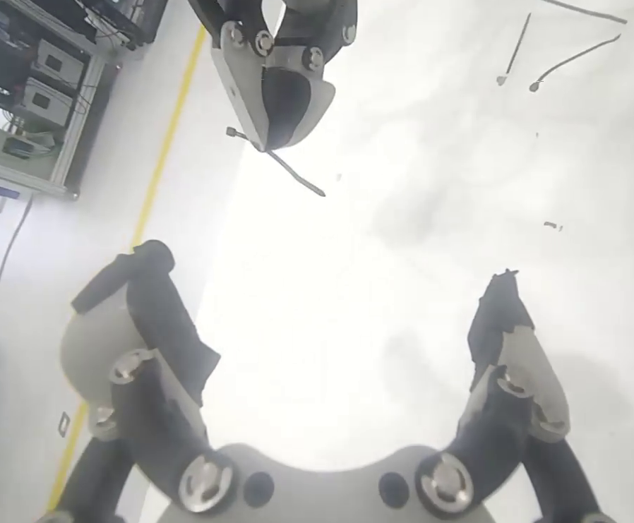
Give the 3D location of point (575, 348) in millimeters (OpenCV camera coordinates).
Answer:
(177, 60, 205)

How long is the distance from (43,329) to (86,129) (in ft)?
5.368

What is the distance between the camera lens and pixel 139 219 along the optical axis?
2.033 meters

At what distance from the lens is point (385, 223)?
0.313 meters

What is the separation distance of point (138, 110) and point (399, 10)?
101.00 inches

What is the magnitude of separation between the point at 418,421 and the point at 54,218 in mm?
3586

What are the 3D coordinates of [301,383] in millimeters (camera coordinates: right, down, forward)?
(-15, 129, 330)

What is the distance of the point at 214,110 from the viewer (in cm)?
179.0

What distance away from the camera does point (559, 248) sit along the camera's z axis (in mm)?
223

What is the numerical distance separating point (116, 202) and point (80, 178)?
802mm

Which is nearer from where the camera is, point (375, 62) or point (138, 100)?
point (375, 62)

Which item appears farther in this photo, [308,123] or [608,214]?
[608,214]

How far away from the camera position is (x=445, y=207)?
0.280 meters

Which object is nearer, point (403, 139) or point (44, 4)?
point (403, 139)

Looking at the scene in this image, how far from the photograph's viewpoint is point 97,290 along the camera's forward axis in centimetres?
9.1

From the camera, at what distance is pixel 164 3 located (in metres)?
2.436

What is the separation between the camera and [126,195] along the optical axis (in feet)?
7.205
